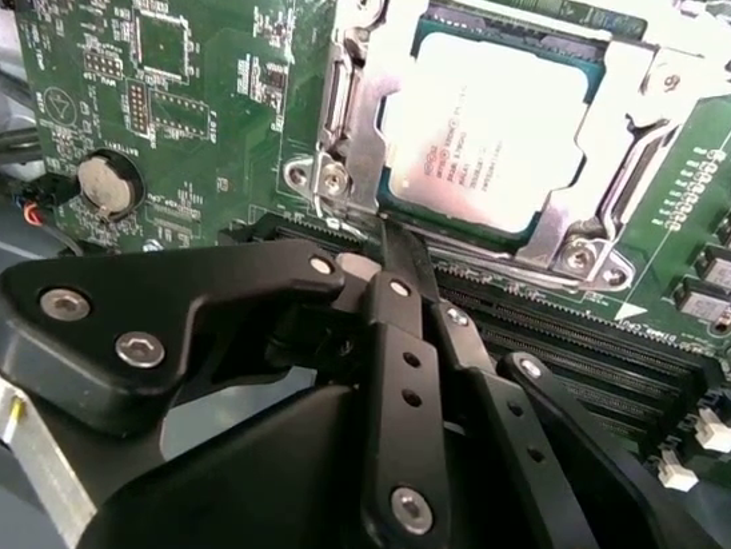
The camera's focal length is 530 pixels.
Q: Which is closer: the spot at (351, 317), the spot at (684, 342)?
A: The spot at (351, 317)
Q: Along the viewing direction, how far away is the spot at (423, 362)?
A: 9.2 centimeters
Q: Depth-wise, which is further back, the cpu at (487, 128) or the spot at (552, 421)?
A: The cpu at (487, 128)
